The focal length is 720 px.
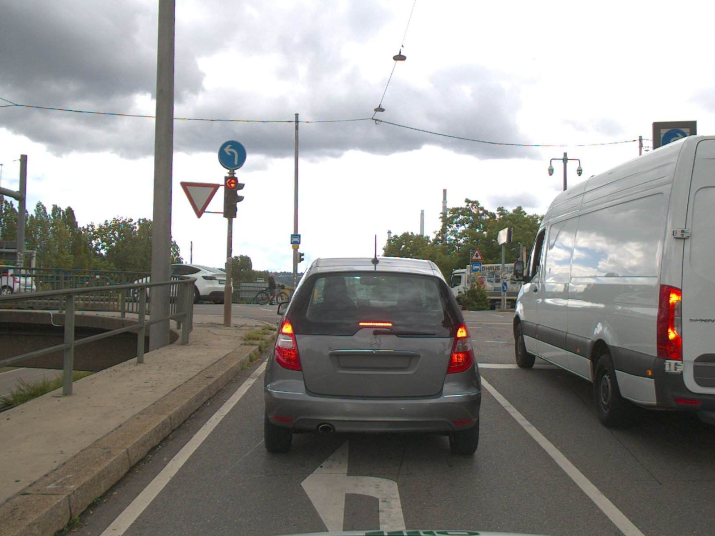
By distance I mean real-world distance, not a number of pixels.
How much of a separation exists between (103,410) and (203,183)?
31.6 ft

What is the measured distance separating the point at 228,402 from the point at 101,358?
470 inches

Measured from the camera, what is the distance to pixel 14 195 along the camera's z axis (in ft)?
133

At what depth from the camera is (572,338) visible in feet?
28.0

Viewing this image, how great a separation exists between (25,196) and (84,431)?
1579 inches

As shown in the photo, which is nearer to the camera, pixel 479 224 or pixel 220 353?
pixel 220 353

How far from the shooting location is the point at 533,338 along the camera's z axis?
10.7m

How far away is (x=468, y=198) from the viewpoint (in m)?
75.9

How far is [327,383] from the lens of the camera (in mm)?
5460

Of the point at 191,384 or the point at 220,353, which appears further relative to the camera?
the point at 220,353

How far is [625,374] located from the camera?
21.8 feet

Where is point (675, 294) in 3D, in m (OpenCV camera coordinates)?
(2.56, 0.20, 5.71)

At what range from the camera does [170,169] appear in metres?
12.1

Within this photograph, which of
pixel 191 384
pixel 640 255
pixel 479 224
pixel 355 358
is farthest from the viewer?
pixel 479 224

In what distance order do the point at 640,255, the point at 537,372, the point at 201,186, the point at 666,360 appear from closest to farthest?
1. the point at 666,360
2. the point at 640,255
3. the point at 537,372
4. the point at 201,186

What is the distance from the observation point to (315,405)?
17.8 feet

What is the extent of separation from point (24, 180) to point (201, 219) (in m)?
30.7

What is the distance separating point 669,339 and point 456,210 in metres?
69.6

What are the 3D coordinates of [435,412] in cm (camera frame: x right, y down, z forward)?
(59, 104, 544)

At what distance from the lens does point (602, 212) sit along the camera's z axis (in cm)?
780

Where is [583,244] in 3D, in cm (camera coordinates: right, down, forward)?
(266, -27, 839)

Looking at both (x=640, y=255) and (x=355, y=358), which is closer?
(x=355, y=358)

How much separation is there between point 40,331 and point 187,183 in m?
6.14
